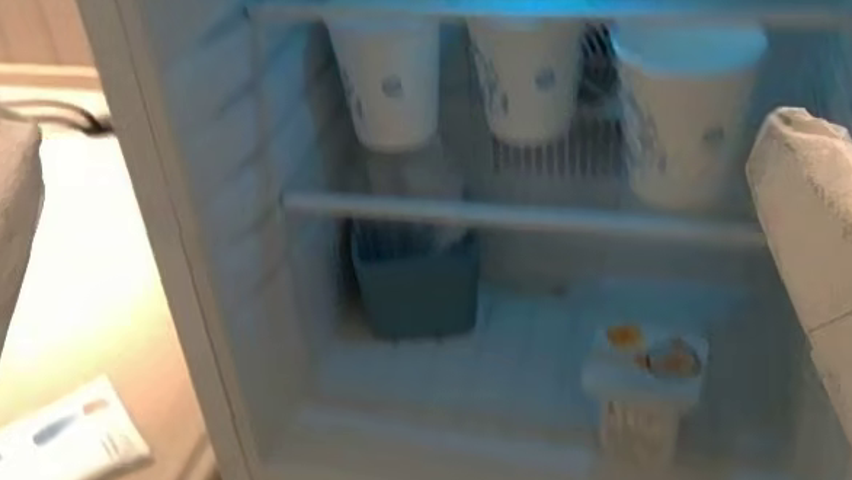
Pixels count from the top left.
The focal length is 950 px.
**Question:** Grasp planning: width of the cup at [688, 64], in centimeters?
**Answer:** about 5.8 centimeters

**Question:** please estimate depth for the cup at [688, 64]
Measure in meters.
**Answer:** about 0.458 meters

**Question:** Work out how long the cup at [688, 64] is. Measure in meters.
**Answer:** about 0.097 meters

